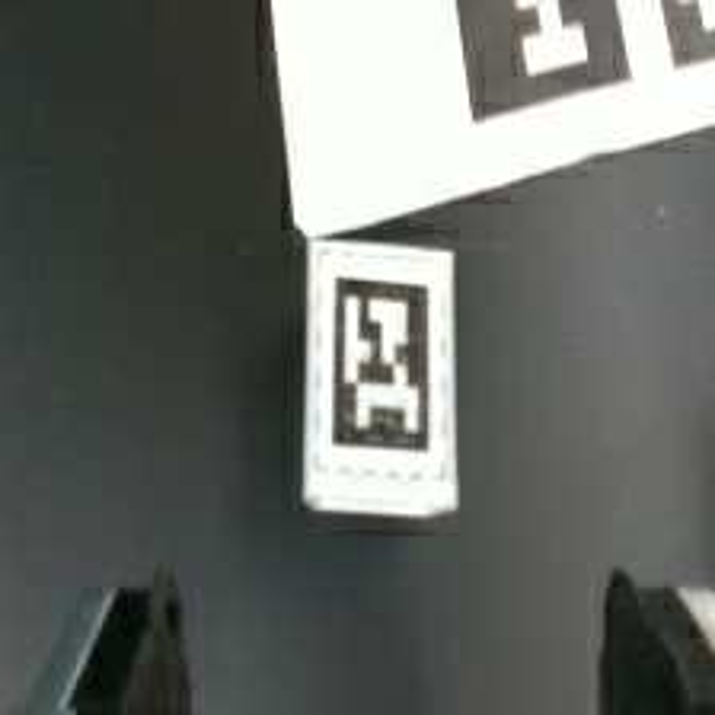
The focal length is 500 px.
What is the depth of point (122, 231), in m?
0.13
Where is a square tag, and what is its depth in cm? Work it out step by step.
Location: (381, 429)
Endpoints: (308, 379), (451, 379)
Apparent size = 451 - 308 = 143 px
True size: about 2.9 cm
Distance = focal length * true size / apparent size = 500 * 2.9 / 143 = 10.1 cm
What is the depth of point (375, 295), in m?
0.10
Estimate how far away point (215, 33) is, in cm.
14.1
